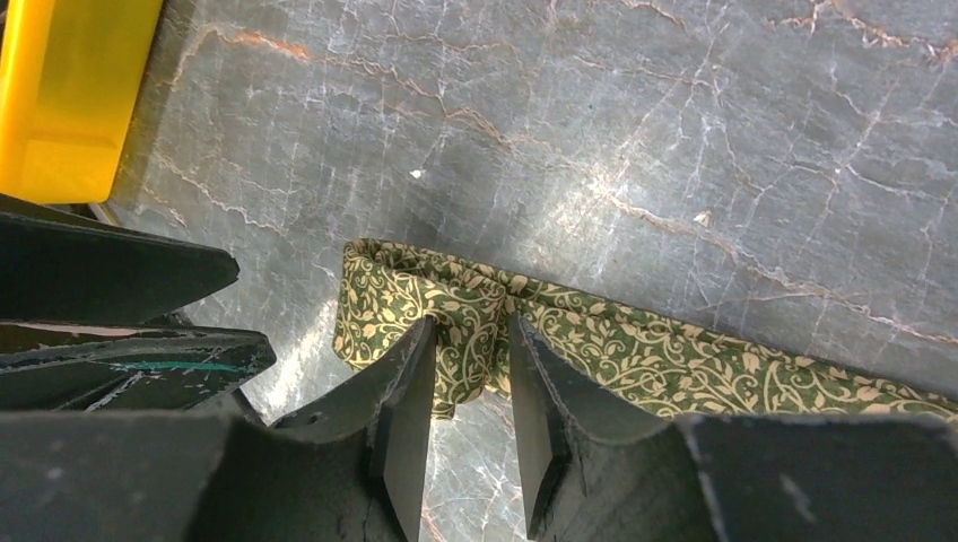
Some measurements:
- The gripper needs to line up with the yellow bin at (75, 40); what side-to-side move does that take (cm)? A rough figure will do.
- left by 20cm
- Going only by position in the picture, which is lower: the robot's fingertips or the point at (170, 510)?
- the point at (170, 510)
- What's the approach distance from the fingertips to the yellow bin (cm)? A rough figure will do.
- 16cm
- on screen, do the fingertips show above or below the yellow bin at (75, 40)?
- below
